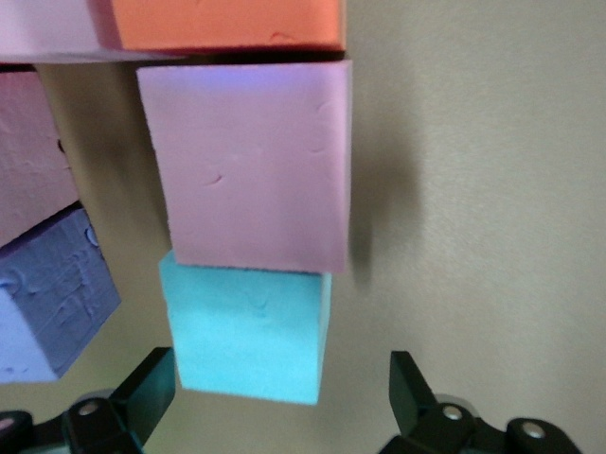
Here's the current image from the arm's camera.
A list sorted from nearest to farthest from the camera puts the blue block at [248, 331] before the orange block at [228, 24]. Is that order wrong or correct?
wrong
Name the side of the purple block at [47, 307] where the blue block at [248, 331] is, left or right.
right
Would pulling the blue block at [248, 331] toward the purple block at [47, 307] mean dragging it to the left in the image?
yes
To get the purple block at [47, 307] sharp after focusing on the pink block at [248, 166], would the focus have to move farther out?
yes
